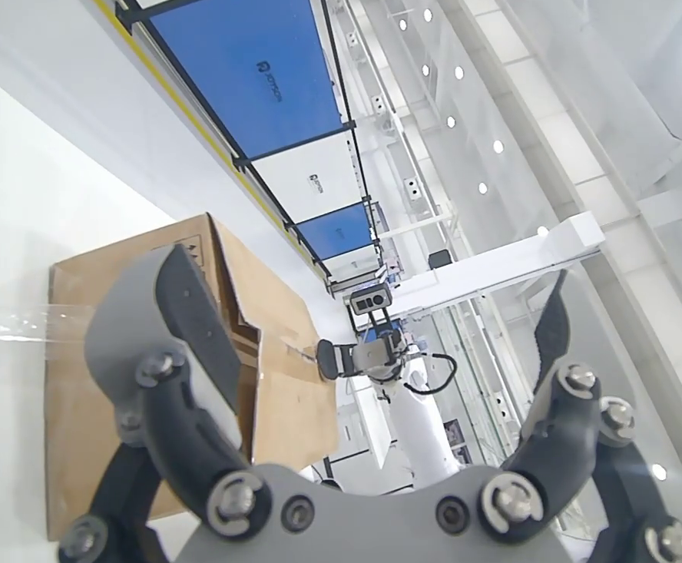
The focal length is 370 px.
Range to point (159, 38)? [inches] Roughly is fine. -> Roughly 84 in.
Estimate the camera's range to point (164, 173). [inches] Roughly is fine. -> That's 82 in.
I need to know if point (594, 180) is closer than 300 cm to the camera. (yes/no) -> no
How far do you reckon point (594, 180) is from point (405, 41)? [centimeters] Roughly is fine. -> 492 cm or so.
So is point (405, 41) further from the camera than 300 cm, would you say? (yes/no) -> yes
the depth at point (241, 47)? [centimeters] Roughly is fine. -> It's about 230 cm away.
